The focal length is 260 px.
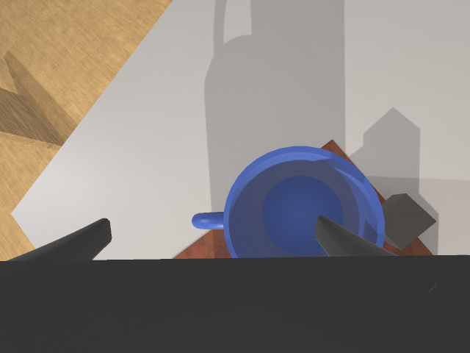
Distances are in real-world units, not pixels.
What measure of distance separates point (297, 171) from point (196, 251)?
12.9cm

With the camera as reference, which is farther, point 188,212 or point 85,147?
point 85,147

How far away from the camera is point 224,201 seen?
10.06 inches

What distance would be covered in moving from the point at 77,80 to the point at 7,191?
2.640 ft

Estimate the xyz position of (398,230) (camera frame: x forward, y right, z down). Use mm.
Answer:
(186, 119, 39)

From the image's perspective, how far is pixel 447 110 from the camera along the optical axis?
0.699 feet

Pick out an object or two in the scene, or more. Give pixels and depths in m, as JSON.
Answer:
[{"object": "mug", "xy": [294, 204], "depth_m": 0.233}, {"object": "block", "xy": [404, 220], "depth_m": 0.186}]

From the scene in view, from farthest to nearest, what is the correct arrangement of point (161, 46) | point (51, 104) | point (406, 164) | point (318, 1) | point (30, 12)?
point (30, 12), point (51, 104), point (161, 46), point (318, 1), point (406, 164)

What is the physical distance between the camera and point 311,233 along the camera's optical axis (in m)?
0.23

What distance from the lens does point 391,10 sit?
234 millimetres

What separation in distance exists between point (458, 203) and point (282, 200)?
0.455 feet

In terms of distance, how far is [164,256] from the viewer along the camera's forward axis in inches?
10.48

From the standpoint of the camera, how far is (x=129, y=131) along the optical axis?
29.5cm

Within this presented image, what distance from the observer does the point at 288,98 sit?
0.25 meters

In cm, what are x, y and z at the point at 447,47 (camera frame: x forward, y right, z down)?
(21.8, 18.2, -11.0)

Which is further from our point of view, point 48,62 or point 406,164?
point 48,62

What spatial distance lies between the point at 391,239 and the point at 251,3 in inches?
10.37

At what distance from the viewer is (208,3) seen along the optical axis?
0.936 ft
